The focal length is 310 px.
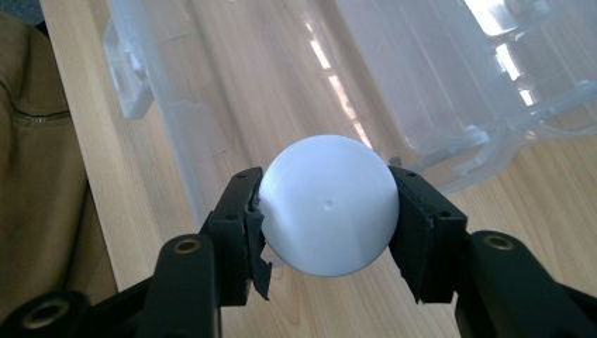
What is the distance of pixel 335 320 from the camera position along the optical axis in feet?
0.78

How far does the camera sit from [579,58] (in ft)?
1.02

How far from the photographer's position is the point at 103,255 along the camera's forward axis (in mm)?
271

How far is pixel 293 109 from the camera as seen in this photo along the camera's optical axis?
0.28 m

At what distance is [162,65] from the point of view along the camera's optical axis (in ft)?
0.91

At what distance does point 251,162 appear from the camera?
261 millimetres

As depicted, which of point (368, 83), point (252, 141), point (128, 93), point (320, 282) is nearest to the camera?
point (128, 93)

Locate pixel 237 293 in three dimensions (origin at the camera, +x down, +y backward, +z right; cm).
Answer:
(3.1, -7.6, -1.5)

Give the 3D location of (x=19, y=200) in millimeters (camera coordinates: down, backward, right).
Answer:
(24, -240, -220)

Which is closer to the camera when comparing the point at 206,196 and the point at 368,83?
the point at 206,196

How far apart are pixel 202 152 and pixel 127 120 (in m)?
0.07

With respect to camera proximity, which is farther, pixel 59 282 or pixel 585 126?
pixel 585 126

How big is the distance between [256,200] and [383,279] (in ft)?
0.64

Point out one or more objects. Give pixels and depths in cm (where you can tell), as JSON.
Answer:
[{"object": "white ball", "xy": [327, 204], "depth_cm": 8.6}, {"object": "box wall", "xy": [178, 119]}]

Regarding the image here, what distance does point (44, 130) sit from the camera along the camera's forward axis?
27.4cm

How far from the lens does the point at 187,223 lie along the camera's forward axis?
9.74 inches

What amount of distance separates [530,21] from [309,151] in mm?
363

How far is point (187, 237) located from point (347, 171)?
46 millimetres
